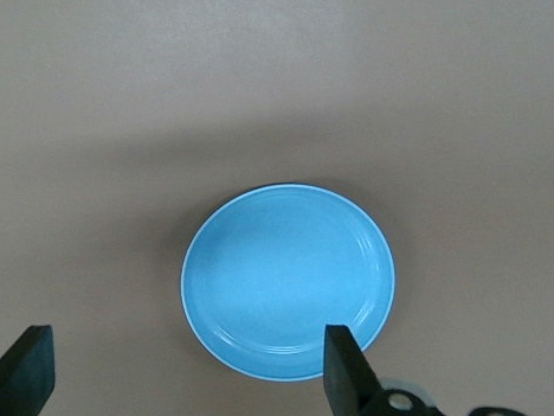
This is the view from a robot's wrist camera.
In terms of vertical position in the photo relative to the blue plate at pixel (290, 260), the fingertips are further down.
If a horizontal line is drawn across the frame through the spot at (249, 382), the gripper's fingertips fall above it.
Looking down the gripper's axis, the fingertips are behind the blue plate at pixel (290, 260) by 269 millimeters.
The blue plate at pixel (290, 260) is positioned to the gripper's right.
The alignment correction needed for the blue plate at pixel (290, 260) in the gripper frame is 78 millimeters to the right and 55 millimeters down.
